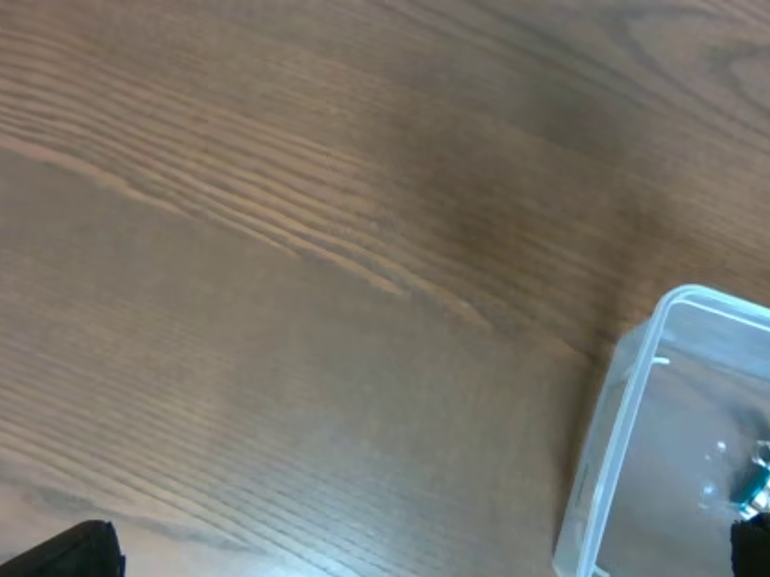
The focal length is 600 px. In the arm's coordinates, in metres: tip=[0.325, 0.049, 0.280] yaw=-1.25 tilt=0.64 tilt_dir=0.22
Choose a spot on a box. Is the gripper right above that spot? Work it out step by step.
Box: at (724, 369)
Where the gripper would land: (412, 469)
Error right in the picture ≈ 0.206 m
Error up in the picture ≈ 0.066 m
Picture right, in the arm's axes = (cos(yaw), sin(yaw)) = (cos(-1.25), sin(-1.25)) = (0.315, -0.949)
Picture up, in the arm's axes = (-sin(yaw), cos(yaw)) = (0.949, 0.315)
Move = error right * picture right + error up * picture up = 0.206 * (0.315, -0.949) + 0.066 * (0.949, 0.315) = (0.128, -0.175) m
Target = tip + move = (0.325, 0.049) + (0.128, -0.175) = (0.453, -0.126) m
Distance to move = sqrt(0.128^2 + (-0.175)^2) = 0.217 m
Lined up (within 0.02 m)? 0.217 >= 0.02, so no
